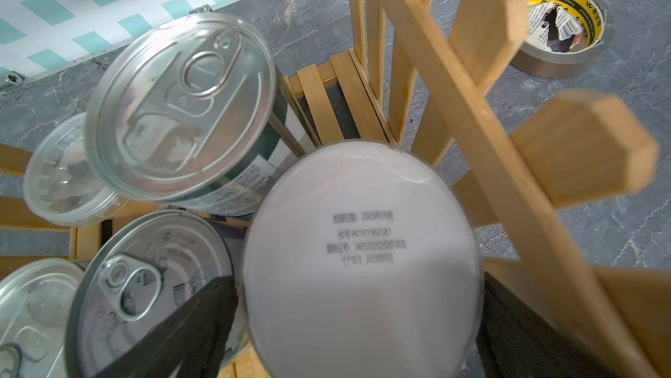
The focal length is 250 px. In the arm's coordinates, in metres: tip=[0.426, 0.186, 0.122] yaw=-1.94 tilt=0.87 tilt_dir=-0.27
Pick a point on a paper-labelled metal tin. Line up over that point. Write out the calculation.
Paper-labelled metal tin: at (167, 254)
Where the gripper would land: (367, 281)
Offset right in the picture ≈ -0.089 m
Offset up in the picture ≈ 0.014 m
Picture right, in the arm's axes = (cos(yaw), sin(yaw)) = (cos(-1.94), sin(-1.94)) = (-0.361, -0.933)
Picture up, in the arm's axes = (-sin(yaw), cos(yaw)) = (0.933, -0.361)
Move = offset right * picture right + offset up * picture up = -0.089 * (-0.361, -0.933) + 0.014 * (0.933, -0.361) = (0.045, 0.078) m
New position = tip + move = (0.426, 0.186) + (0.045, 0.078) = (0.471, 0.264) m
Length of the move = sqrt(0.045^2 + 0.078^2) = 0.090 m
Lined up before moving (within 0.02 m)? 0.090 >= 0.02, so no
